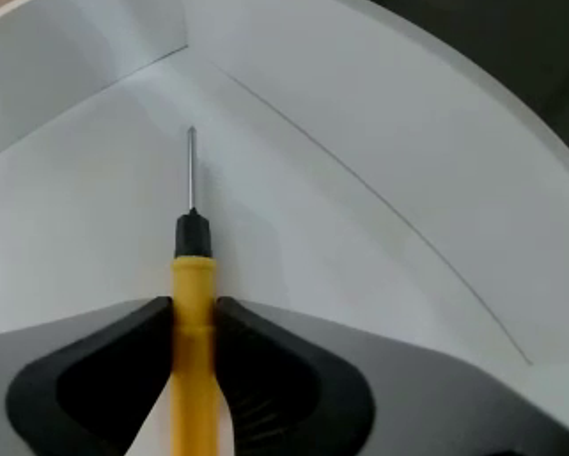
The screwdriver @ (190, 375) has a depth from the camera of 103mm.
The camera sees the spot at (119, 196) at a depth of 120mm.
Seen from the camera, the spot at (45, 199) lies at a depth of 109mm.
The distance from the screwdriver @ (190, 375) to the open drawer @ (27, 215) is 121mm.
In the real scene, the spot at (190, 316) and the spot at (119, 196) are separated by 72mm, point to point.
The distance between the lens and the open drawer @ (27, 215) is 104mm.
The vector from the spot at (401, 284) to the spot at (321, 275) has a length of 41mm.
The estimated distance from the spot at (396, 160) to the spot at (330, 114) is 38mm.
